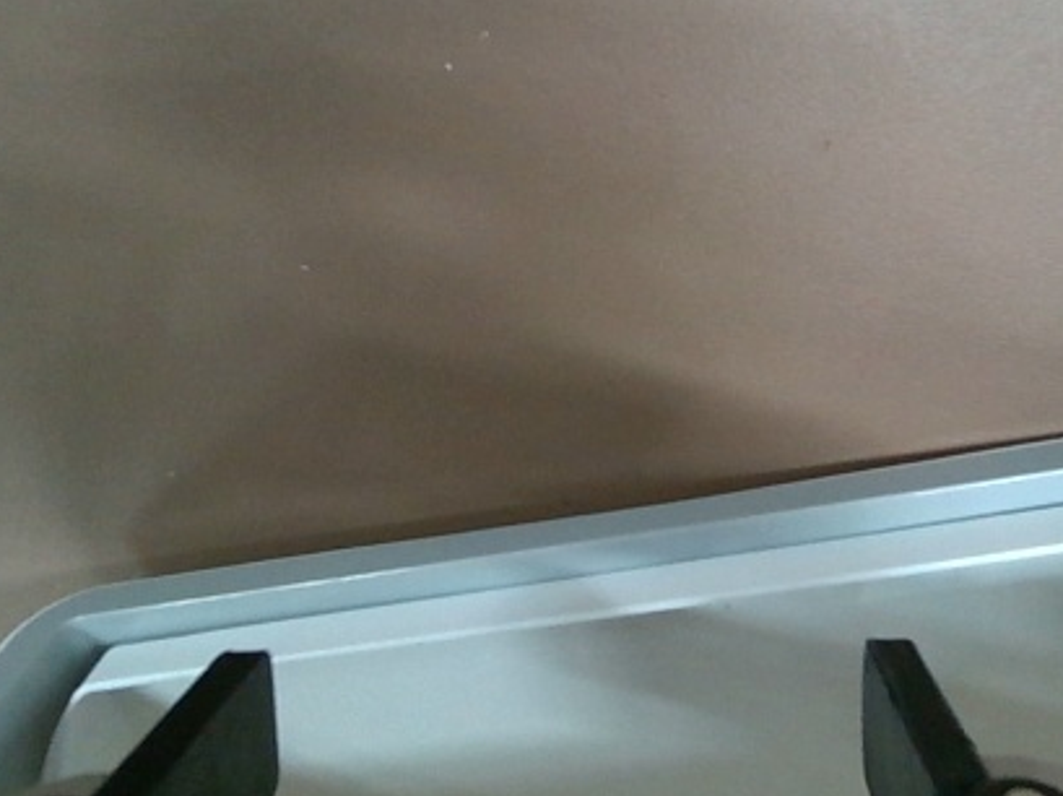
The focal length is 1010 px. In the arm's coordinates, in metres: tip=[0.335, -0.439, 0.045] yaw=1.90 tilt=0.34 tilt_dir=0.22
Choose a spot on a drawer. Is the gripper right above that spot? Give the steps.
Drawer: pixel (684, 550)
Going straight down, the gripper lands at: (593, 530)
Offset right in the picture ≈ 0.018 m
Offset up in the picture ≈ -0.003 m
Picture right, in the arm's axes = (cos(yaw), sin(yaw)) = (cos(1.90), sin(1.90)) = (-0.323, 0.946)
Picture up, in the arm's axes = (-sin(yaw), cos(yaw)) = (-0.946, -0.323)
Move = offset right × picture right + offset up × picture up = 0.018 × (-0.323, 0.946) + (-0.003) × (-0.946, -0.323) = (-0.003, 0.018) m
Target = tip + move = (0.335, -0.439) + (-0.003, 0.018) = (0.332, -0.421) m
Distance to move = √((-0.003)² + 0.018²) = 0.018 m
Lined up (within 0.02 m)? 0.018 < 0.02, so yes
